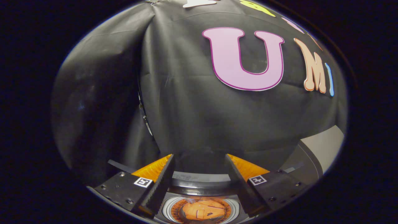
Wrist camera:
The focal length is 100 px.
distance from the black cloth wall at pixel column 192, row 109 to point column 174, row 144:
16.1 centimeters
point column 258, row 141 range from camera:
31.6 centimeters
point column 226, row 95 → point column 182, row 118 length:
15.6 centimeters
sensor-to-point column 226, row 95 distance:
28.1 centimeters
